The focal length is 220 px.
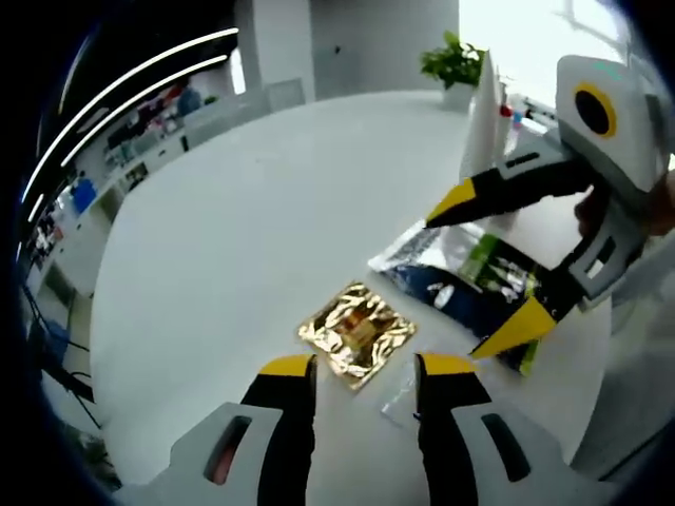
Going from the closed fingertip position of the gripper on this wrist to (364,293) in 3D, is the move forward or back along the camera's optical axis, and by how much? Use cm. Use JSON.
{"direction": "forward", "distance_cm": 5.1}

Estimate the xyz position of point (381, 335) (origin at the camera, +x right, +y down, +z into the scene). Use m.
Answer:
(0.015, 0.053, 0.151)

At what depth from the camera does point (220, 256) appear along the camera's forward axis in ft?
0.691

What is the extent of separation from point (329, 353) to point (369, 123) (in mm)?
547

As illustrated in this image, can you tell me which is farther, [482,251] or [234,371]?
[482,251]

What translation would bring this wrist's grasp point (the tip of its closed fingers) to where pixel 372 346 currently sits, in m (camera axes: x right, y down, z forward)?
(0.012, 0.009, 0.022)

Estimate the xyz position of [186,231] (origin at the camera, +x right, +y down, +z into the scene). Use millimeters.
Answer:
(-250, -41, 249)

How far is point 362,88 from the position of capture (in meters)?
2.185

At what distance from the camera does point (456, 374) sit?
0.078m

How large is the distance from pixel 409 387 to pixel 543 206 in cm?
32.6

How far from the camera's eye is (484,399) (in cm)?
6.1

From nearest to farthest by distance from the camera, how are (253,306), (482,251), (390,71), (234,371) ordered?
(234,371), (253,306), (482,251), (390,71)

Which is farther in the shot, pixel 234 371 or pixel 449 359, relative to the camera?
pixel 234 371

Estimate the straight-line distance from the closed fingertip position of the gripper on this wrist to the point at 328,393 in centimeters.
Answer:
4.0

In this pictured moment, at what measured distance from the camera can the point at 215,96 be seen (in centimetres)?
298.5

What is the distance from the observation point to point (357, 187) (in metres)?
0.280

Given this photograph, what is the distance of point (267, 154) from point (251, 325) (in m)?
0.379

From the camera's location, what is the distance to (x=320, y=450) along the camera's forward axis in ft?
0.323

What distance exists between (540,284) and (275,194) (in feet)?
1.092

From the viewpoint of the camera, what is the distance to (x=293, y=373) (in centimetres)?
8.1

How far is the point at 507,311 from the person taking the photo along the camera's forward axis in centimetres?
14.9

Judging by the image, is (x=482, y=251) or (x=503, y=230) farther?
(x=503, y=230)

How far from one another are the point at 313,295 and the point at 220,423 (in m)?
0.132

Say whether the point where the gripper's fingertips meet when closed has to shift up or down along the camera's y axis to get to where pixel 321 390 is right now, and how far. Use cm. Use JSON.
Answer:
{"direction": "down", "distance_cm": 3.5}

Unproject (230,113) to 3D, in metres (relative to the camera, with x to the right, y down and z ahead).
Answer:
(-0.620, -0.701, 0.768)

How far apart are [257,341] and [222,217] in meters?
0.196

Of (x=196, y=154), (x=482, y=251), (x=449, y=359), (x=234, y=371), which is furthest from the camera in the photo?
(x=196, y=154)
